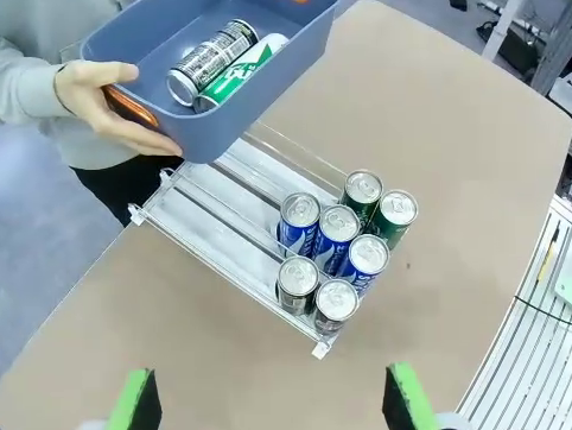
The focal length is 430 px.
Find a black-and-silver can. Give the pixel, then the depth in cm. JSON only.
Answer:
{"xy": [209, 59], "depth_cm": 44.7}

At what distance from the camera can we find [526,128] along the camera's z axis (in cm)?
80.5

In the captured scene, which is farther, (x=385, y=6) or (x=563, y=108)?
(x=563, y=108)

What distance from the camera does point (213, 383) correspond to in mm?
576

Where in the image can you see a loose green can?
(237,82)

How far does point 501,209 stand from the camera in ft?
2.352

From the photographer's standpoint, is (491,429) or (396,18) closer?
(491,429)

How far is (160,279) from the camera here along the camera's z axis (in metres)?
0.640

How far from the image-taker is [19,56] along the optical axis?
1.463 feet

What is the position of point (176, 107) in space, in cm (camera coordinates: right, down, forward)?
(-12.6, -12.5, 47.3)

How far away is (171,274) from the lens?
644 millimetres

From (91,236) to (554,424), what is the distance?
1681 mm

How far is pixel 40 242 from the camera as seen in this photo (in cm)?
160.3

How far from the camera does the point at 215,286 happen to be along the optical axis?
2.093 feet

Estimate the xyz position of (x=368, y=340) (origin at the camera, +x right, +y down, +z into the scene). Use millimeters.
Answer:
(124, 185, 611)

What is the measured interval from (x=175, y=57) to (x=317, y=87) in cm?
37.6

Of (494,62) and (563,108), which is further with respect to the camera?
(494,62)

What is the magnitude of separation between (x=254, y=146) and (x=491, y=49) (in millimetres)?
1457

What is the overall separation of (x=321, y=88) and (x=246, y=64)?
1.267ft
